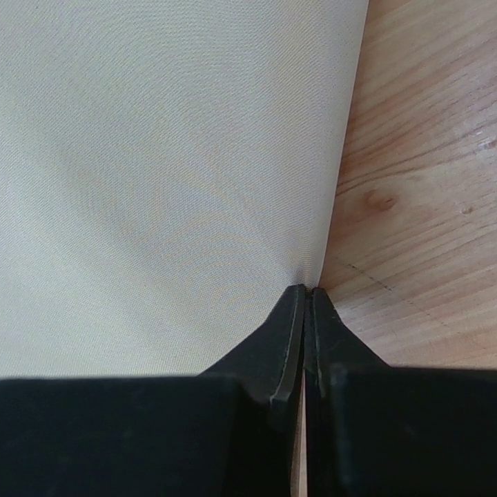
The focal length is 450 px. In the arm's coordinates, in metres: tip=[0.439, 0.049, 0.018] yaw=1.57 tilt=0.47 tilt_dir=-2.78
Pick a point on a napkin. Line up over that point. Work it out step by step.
Napkin: pixel (96, 177)
Spot straight below the gripper: (304, 293)
Offset right in the image: about -0.069 m
Offset up in the image: about 0.039 m
Image right, in the arm's axes = (cos(yaw), sin(yaw)) = (cos(1.57), sin(1.57)) = (0.001, 1.000)
Image up, in the arm's axes = (-sin(yaw), cos(yaw)) = (-1.000, 0.001)
Move = offset right * image right + offset up * image up = -0.069 * (0.001, 1.000) + 0.039 * (-1.000, 0.001) = (-0.039, -0.069) m
Target = tip + move = (0.439, 0.049) + (-0.039, -0.069) = (0.400, -0.020) m
Distance to move = sqrt((-0.039)^2 + (-0.069)^2) = 0.079 m
Lined up already (within 0.02 m)? 0.079 >= 0.02, so no
